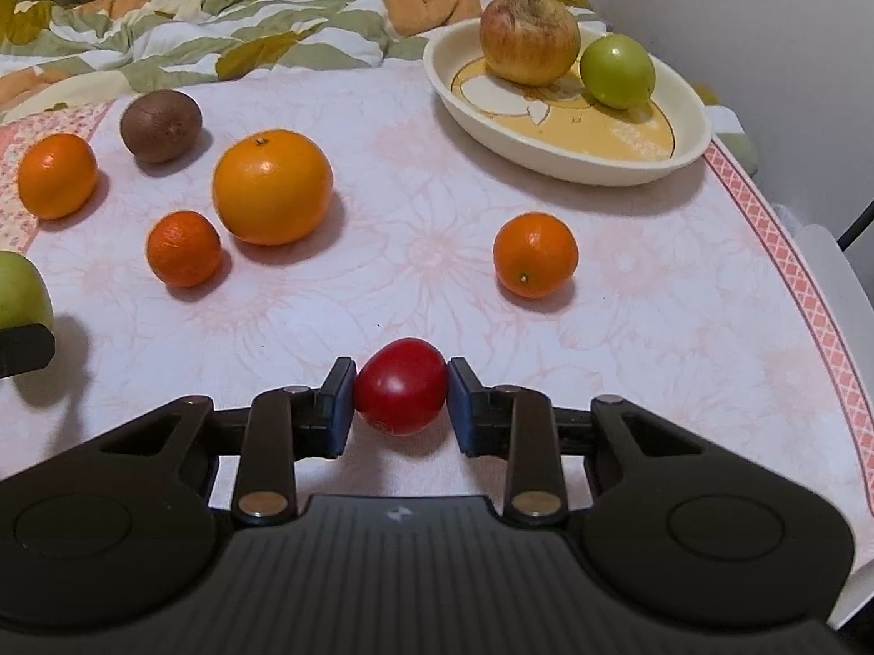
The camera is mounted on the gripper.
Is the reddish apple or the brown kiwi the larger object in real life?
the reddish apple
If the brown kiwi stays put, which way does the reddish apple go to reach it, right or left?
left
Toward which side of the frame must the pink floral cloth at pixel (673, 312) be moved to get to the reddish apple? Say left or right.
left
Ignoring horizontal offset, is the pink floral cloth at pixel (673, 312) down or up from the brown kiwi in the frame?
down
